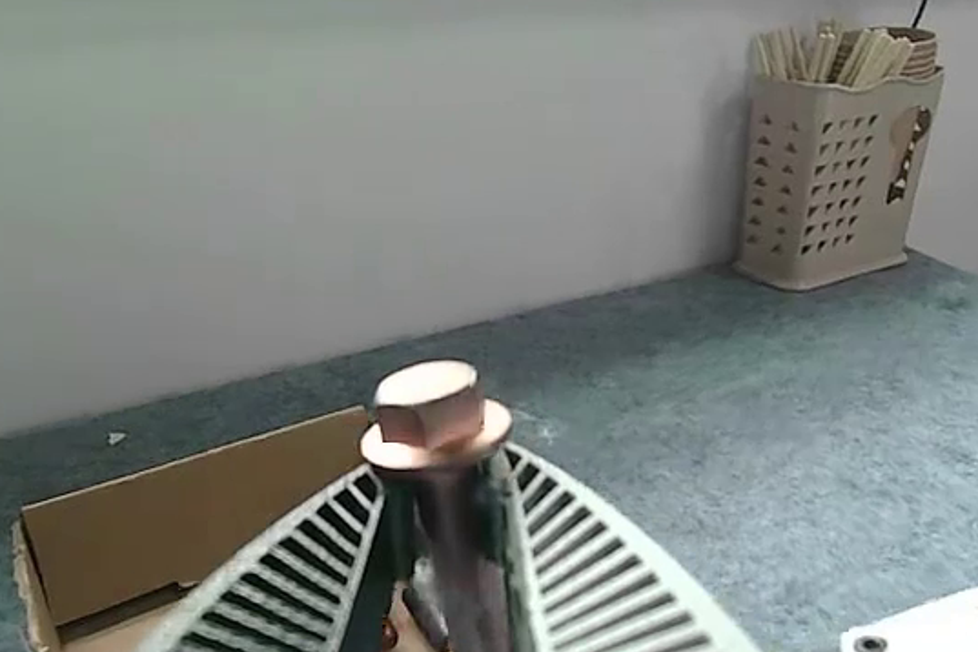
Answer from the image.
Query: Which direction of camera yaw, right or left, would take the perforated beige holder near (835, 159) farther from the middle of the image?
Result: Left.
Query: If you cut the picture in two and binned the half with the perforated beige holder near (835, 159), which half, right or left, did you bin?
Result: Right.
